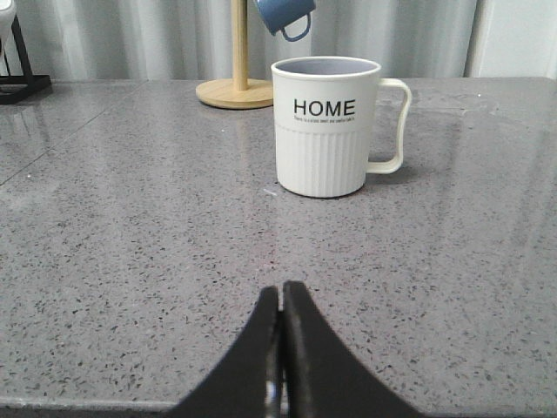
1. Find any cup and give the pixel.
(328, 125)
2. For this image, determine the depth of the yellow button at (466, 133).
The camera can't see the yellow button from here.
